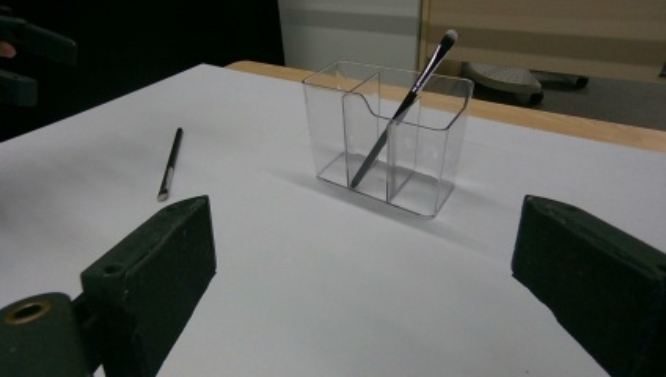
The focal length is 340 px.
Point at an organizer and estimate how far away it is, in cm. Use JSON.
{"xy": [357, 91], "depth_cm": 28.5}
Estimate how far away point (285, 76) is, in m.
0.650
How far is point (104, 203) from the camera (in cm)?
34.4
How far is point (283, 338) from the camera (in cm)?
21.5
